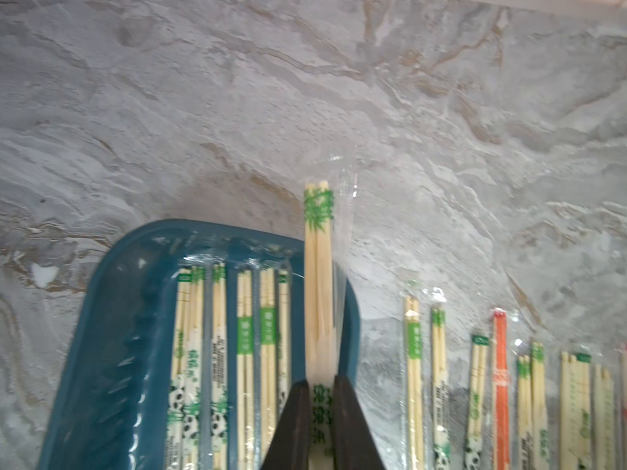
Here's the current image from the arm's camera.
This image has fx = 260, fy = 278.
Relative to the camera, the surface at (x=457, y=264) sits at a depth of 0.223 meters.
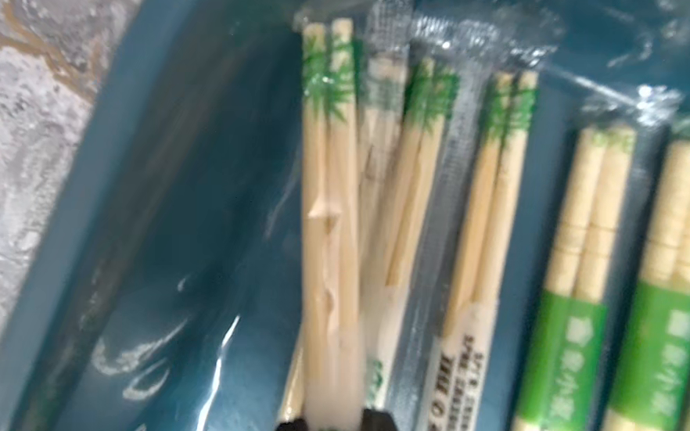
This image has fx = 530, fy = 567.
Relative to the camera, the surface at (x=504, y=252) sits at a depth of 0.112 meters.
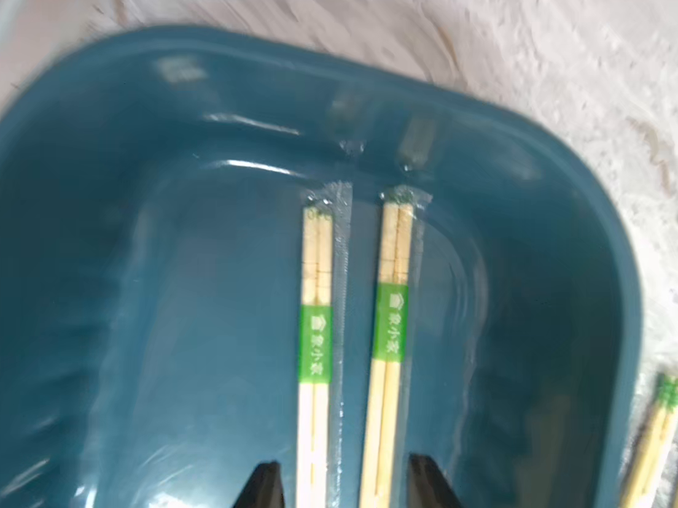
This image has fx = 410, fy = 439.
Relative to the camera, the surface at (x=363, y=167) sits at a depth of 0.156 meters.
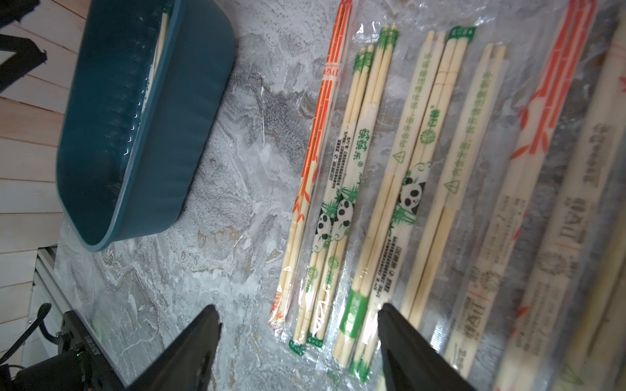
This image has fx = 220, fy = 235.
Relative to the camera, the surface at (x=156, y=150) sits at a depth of 0.176 meters.
